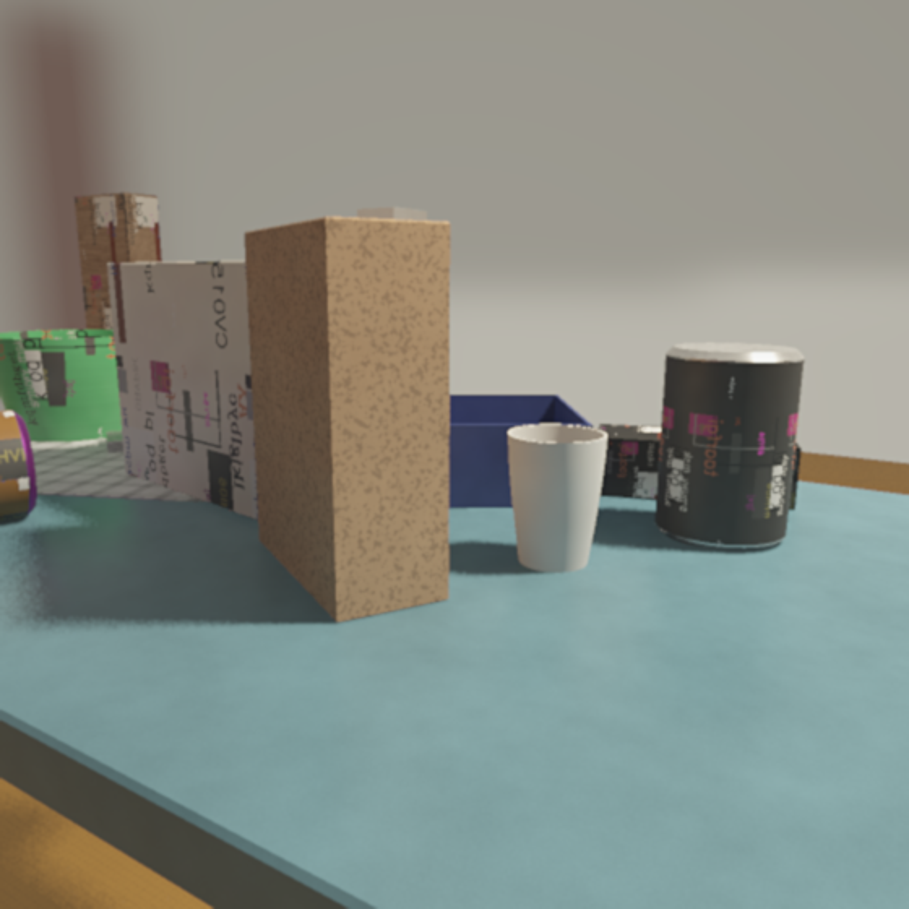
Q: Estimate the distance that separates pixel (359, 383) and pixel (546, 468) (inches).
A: 4 inches
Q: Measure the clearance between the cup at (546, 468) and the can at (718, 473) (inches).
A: 2 inches
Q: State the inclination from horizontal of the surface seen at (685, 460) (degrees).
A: 90°
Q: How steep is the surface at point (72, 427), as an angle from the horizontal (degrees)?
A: 75°
